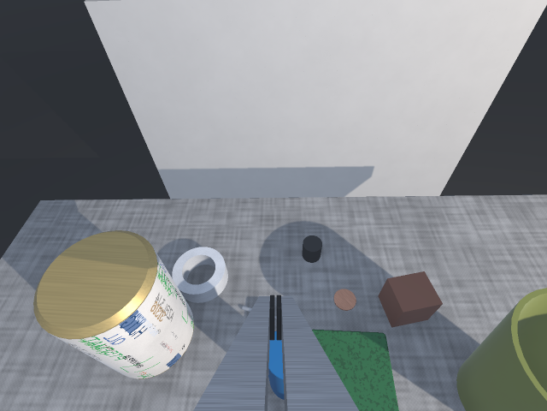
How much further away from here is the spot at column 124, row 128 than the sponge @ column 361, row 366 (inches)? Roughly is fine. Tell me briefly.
Approximately 53 inches.
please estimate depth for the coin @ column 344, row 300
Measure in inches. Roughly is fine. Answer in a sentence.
The depth is 11 inches.
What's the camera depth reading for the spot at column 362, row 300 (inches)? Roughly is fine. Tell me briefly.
Approximately 11 inches.
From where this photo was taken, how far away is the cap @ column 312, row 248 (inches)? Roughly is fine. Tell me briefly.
12 inches, roughly.
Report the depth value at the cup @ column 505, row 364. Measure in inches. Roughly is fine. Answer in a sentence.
Its depth is about 7 inches.
